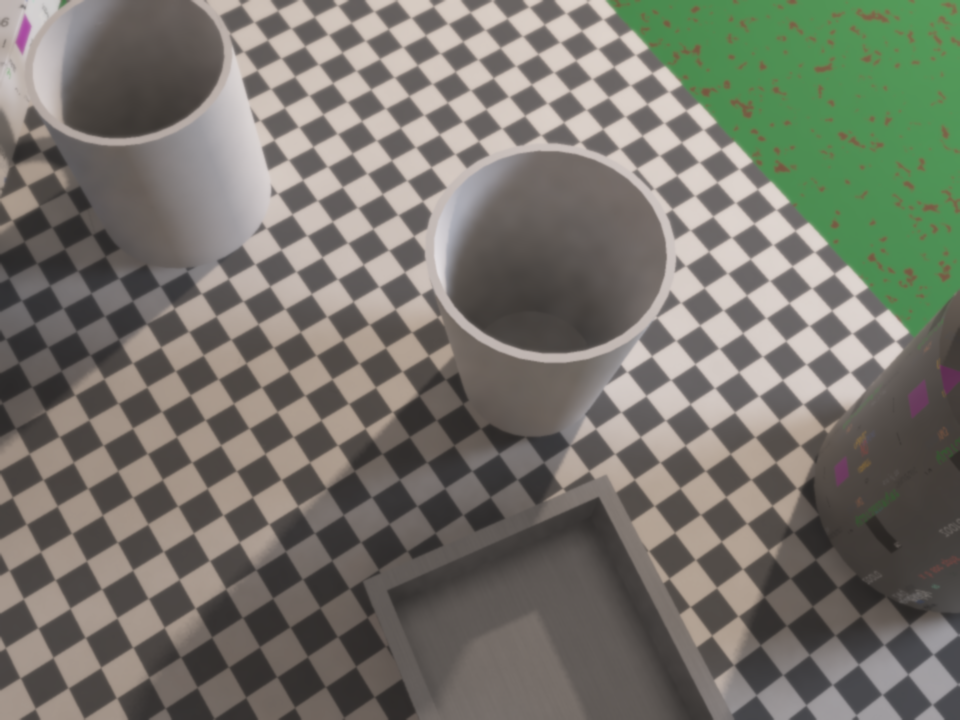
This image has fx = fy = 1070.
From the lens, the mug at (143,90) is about 46.1 cm away.
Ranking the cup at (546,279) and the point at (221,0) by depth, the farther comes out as the point at (221,0).
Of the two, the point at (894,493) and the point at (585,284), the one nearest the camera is the point at (894,493).
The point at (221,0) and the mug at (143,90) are 8.8 cm apart.
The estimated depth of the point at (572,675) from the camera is 39.3 cm.
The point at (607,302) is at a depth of 41.6 cm.
